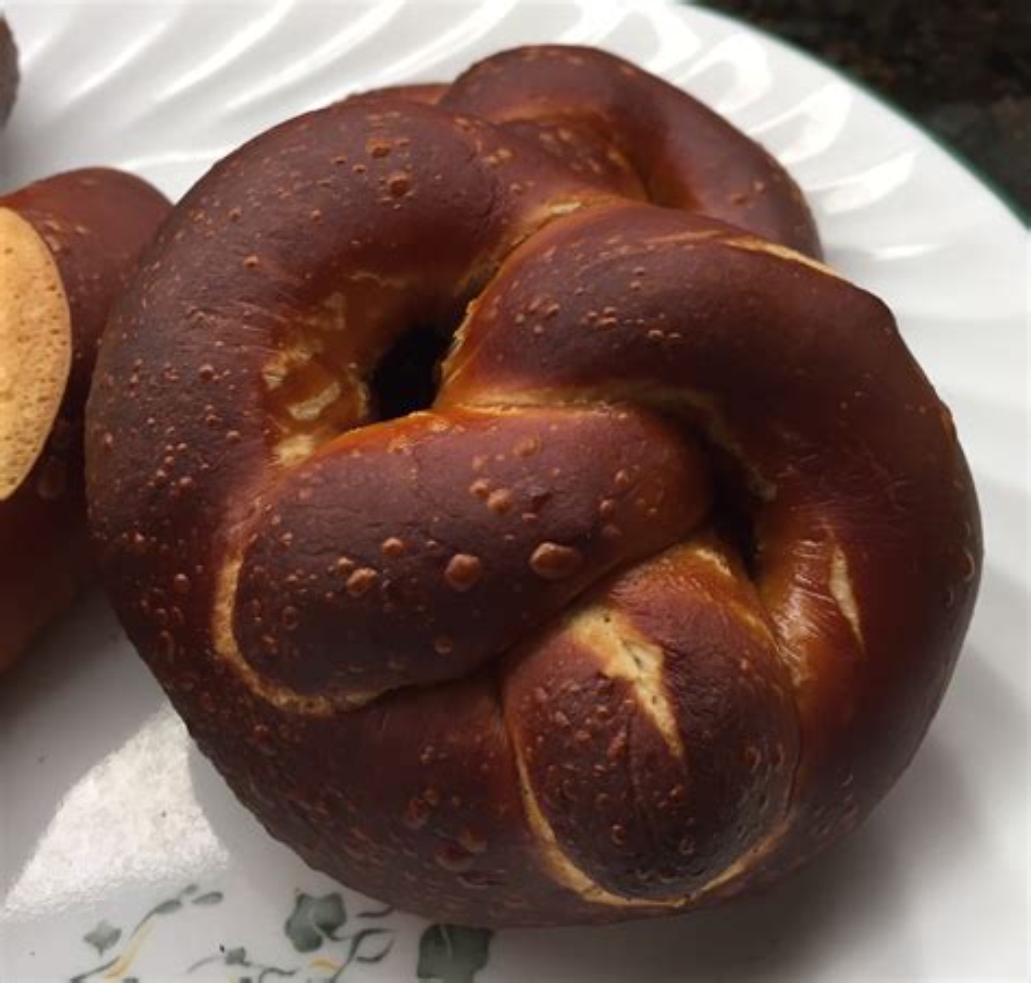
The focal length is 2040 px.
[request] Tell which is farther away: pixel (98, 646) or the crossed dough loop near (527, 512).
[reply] Pixel (98, 646), it's more distant.
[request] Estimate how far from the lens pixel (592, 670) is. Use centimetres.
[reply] Roughly 21.3 cm.
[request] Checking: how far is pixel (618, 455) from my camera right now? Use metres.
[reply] 0.217 m from the camera.
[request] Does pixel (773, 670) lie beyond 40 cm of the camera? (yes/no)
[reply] No
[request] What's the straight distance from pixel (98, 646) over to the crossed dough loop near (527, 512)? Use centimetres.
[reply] Roughly 8.7 cm.
